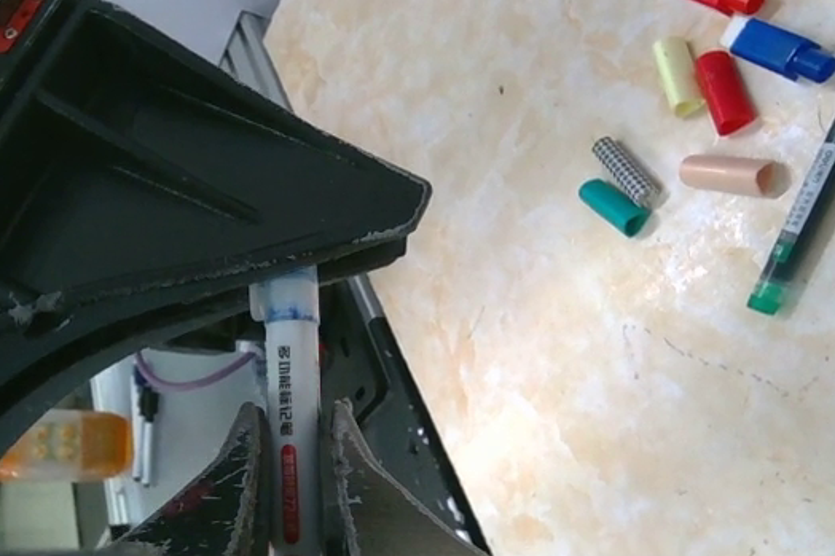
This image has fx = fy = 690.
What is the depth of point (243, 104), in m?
0.143
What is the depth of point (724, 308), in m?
0.256
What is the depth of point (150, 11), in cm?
61.4
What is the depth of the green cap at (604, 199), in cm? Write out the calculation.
True size ≈ 3.1 cm
Edges: (584, 185), (642, 226)
Apparent size = √((642 − 584)² + (226 − 185)²) = 71 px
Distance = focal length × true size ÷ apparent size = 690 × 3.1 ÷ 71 = 30.1 cm
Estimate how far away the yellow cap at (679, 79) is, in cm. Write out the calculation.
True size ≈ 3.3 cm
Edges: (668, 37), (689, 115)
Apparent size = √((689 − 668)² + (115 − 37)²) = 81 px
Distance = focal length × true size ÷ apparent size = 690 × 3.3 ÷ 81 = 28.1 cm
